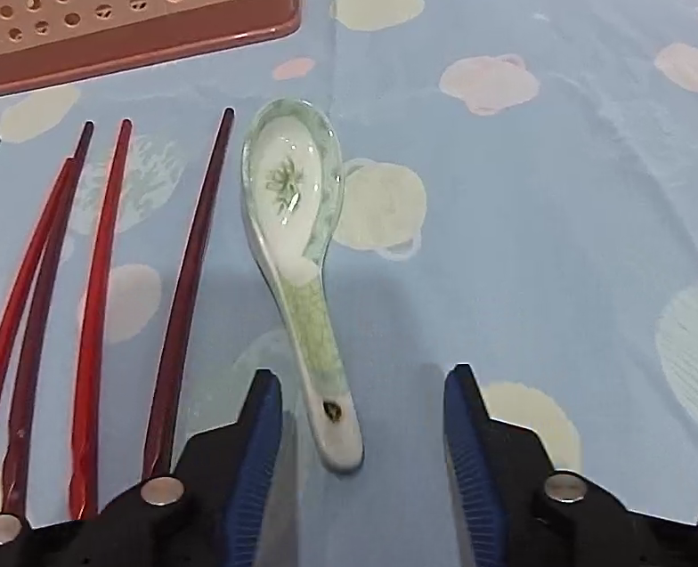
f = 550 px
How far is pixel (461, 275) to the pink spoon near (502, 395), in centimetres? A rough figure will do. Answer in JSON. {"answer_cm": null}
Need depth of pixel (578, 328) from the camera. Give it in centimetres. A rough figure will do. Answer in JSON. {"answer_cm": 15}
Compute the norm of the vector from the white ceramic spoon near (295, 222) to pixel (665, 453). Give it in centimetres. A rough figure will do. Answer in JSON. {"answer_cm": 13}
